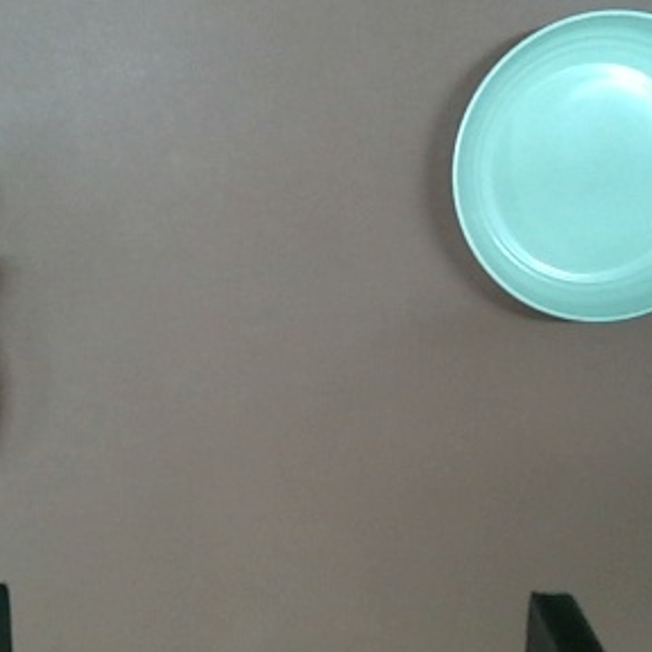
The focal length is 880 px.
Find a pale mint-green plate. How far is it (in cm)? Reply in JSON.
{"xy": [607, 148], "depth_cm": 58.0}
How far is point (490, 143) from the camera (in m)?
0.576
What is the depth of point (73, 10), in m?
0.566
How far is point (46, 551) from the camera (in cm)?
65.0
